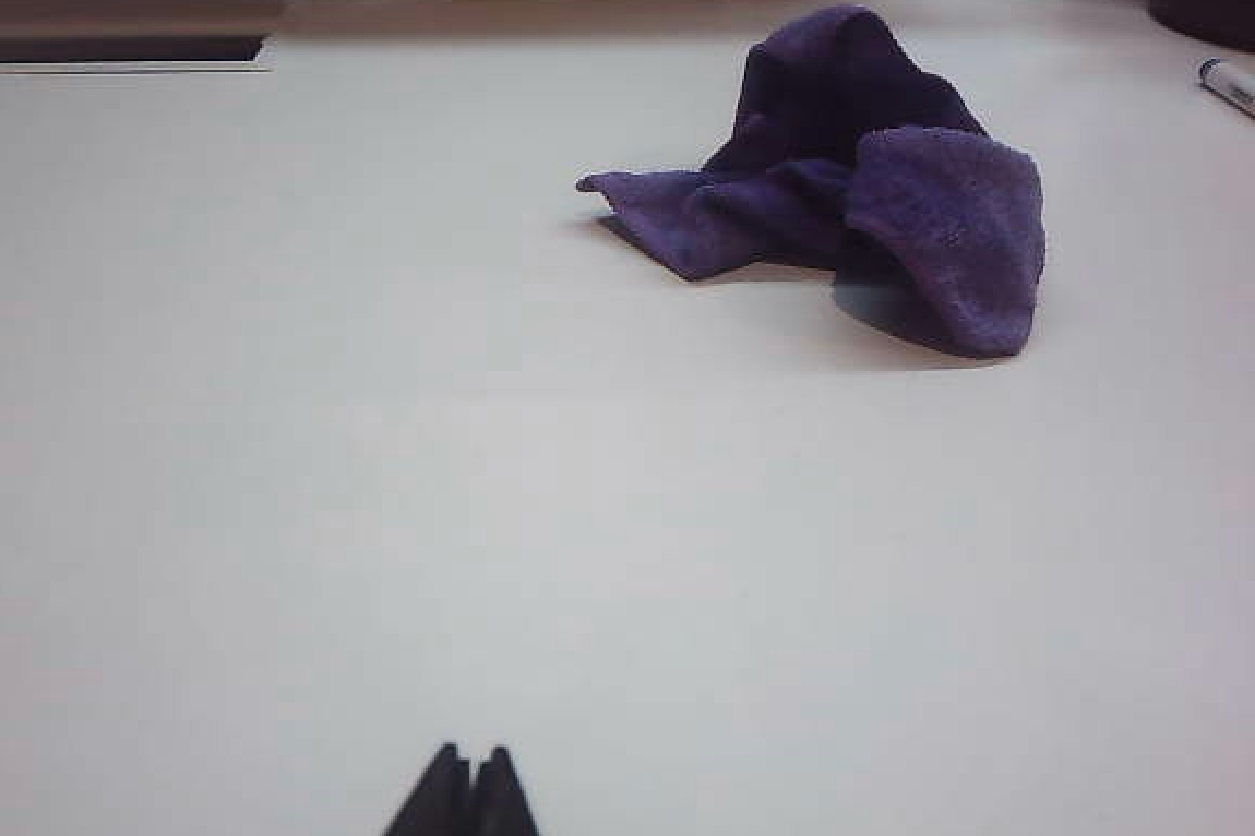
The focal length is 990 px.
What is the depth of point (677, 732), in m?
0.24
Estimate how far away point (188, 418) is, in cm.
33.2
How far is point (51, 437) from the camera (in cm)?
32.3
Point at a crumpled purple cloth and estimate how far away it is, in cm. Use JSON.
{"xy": [852, 175], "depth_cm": 38.8}
